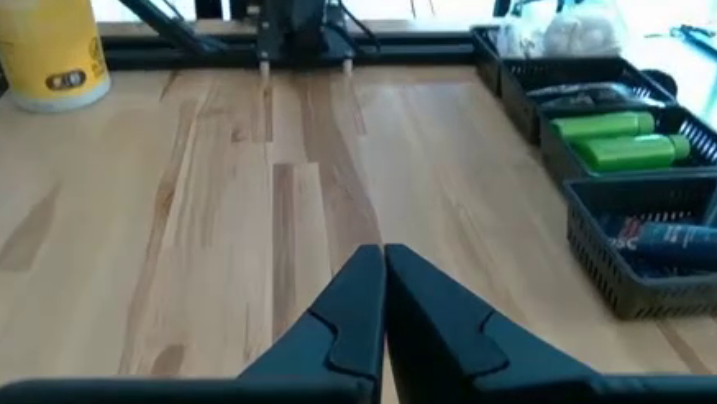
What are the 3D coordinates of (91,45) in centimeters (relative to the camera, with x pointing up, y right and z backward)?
(17.1, -29.2, -56.0)

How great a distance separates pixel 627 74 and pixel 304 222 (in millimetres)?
417

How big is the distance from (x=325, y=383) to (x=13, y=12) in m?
0.604

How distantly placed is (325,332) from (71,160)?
20.26 inches

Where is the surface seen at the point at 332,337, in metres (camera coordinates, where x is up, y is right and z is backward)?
(-0.017, -0.003, -0.068)

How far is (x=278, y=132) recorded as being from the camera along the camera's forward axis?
0.562 m

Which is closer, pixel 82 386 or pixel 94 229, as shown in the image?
pixel 82 386

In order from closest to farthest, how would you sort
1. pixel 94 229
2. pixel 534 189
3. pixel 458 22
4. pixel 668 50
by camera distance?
pixel 94 229, pixel 534 189, pixel 458 22, pixel 668 50

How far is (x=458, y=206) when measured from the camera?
479mm

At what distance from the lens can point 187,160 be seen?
512 millimetres

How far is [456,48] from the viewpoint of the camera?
723 mm

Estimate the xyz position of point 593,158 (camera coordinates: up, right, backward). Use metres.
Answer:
(0.038, 0.204, -0.470)

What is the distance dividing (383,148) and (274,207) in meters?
0.141

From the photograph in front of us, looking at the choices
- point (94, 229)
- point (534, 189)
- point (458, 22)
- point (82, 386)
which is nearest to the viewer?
point (82, 386)

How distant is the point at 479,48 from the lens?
671 mm

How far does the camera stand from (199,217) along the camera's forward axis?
448 millimetres

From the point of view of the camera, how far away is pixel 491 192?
1.630ft

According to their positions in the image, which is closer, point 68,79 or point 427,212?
point 427,212

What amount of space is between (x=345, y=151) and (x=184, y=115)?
18.8cm

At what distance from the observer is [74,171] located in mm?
488

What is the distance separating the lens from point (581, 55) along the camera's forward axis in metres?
0.608

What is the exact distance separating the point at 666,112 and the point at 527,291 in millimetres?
265

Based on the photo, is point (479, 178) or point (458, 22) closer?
point (479, 178)
